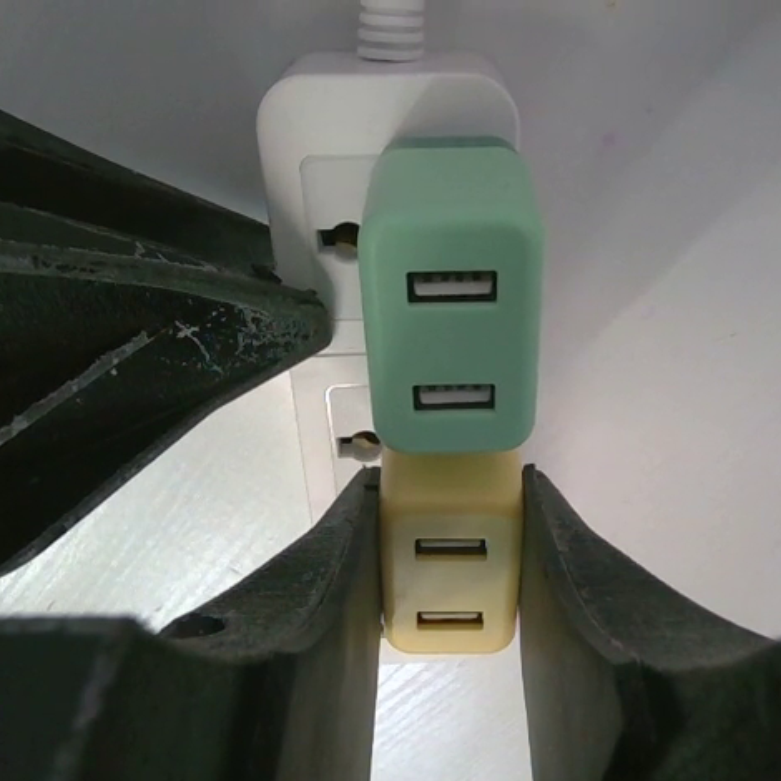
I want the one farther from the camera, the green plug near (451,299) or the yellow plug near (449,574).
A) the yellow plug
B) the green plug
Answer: A
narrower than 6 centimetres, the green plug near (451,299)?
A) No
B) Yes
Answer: B
